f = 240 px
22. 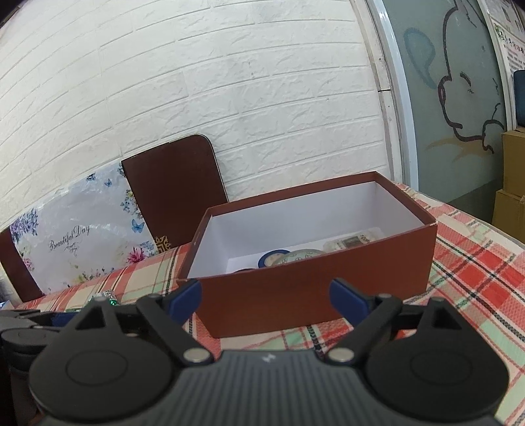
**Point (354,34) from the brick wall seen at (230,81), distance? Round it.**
I get 37cm.

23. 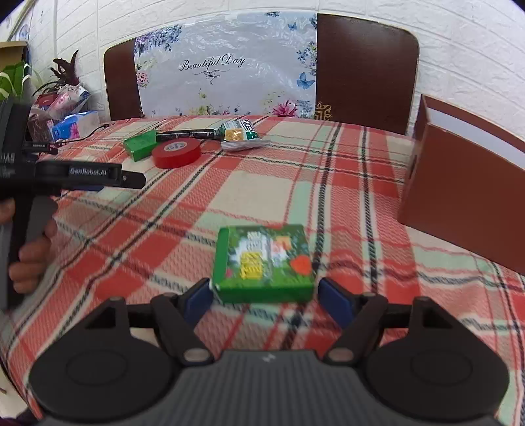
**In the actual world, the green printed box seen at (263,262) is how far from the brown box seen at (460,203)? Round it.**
Estimated: 17cm.

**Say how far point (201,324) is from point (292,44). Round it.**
Just about 49cm.

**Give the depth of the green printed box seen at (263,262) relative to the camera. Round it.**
Estimated at 13cm.

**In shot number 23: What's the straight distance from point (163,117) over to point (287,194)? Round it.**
Around 46cm.

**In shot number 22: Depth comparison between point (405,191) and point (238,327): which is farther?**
Point (405,191) is more distant.

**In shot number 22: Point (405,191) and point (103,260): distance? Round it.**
roughly 74cm

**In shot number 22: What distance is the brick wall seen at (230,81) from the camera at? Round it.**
Depth: 47cm.

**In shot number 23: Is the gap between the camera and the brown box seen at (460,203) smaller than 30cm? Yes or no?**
Yes.

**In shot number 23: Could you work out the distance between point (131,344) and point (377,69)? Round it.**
approx 52cm

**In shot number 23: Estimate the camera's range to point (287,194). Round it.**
Close to 24cm.

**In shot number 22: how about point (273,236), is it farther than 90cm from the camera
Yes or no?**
No.

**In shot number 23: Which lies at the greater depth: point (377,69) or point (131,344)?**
Point (377,69), it's more distant.

